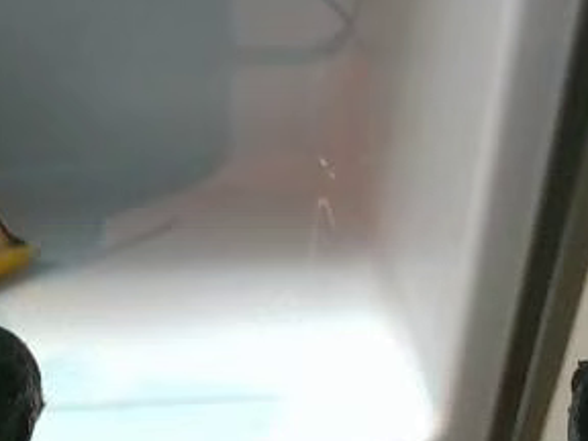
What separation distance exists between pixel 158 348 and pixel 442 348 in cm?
10.9

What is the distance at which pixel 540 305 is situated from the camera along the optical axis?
216 millimetres

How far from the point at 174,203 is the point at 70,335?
0.104 m

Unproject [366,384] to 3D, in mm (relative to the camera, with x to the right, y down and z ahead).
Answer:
(25, 58, 291)

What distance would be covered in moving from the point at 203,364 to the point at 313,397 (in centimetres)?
4.3

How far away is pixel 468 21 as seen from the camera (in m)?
0.222

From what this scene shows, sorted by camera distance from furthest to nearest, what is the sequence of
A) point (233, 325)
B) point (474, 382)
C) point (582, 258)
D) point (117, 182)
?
point (117, 182), point (233, 325), point (474, 382), point (582, 258)

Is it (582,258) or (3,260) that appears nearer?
(582,258)

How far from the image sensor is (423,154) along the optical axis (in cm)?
27.1

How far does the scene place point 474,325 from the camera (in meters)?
0.239

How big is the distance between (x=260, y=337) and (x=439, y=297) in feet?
0.268

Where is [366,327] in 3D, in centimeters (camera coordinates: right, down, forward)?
(2.7, 4.1, 31.7)

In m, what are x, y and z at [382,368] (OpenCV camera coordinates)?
(0.032, 0.053, 0.297)

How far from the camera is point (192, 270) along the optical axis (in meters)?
0.351

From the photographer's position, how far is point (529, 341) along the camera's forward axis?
0.223 m

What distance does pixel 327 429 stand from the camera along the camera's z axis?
275 millimetres

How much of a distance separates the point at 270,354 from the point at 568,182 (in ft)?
0.465

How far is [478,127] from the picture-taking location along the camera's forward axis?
0.715 feet

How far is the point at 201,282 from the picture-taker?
1.128 ft

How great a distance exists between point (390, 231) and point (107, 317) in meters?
0.115

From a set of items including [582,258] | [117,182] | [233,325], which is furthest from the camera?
[117,182]

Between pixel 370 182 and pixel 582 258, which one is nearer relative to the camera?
pixel 582 258

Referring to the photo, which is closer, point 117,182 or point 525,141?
point 525,141
